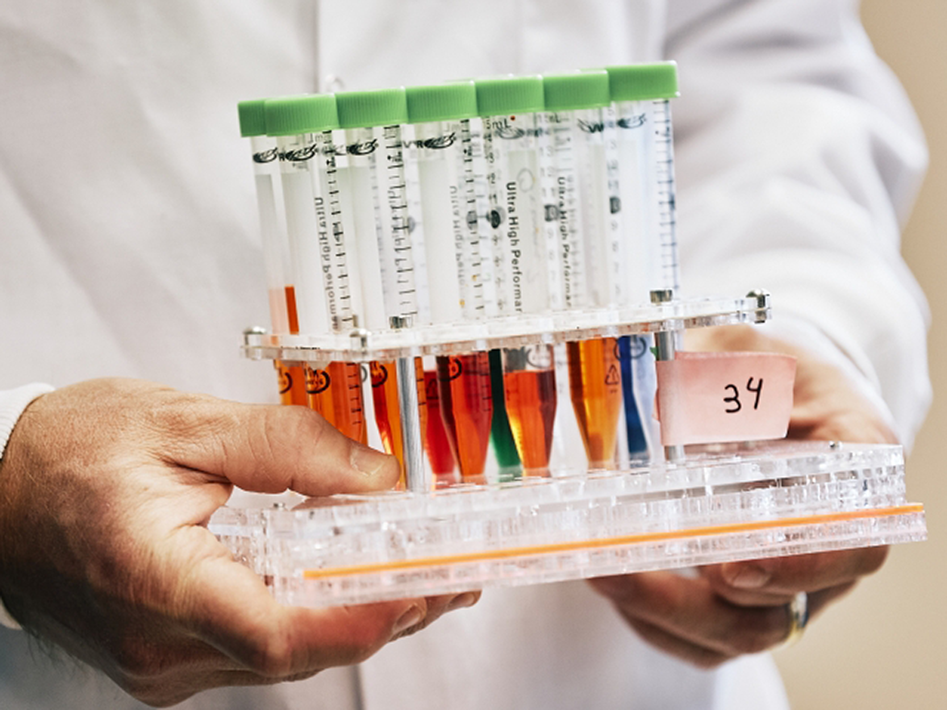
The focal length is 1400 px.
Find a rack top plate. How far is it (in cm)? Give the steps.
Location: (505, 332)
Opposite edges: (243, 351), (770, 309)
Size in pixels = sqrt((770 - 243)^2 + (351 - 309)^2) = 529 px
Real size ≈ 15.1 cm
Depth = focal length * real size / size in pixels = 1400 * 15.1 / 529 = 40.0 cm
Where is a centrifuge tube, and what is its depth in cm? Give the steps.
Location: (519, 255)
Opposite edges: (510, 79), (533, 471)
Size in pixels = sqrt((533 - 510)^2 + (471 - 79)^2) = 393 px
Real size ≈ 11.9 cm
Depth = focal length * real size / size in pixels = 1400 * 11.9 / 393 = 42.4 cm
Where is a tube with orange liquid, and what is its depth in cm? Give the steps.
Location: (585, 250)
Opposite edges: (574, 74), (603, 466)
Size in pixels = sqrt((603 - 574)^2 + (466 - 74)^2) = 393 px
Real size ≈ 12.1 cm
Depth = focal length * real size / size in pixels = 1400 * 12.1 / 393 = 43.1 cm
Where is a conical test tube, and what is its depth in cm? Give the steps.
Location: (451, 260)
Opposite edges: (440, 84), (471, 479)
Size in pixels = sqrt((471 - 440)^2 + (479 - 84)^2) = 396 px
Real size ≈ 11.8 cm
Depth = focal length * real size / size in pixels = 1400 * 11.8 / 396 = 41.7 cm
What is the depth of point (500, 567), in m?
0.38
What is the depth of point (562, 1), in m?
0.55
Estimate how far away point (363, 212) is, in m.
0.41
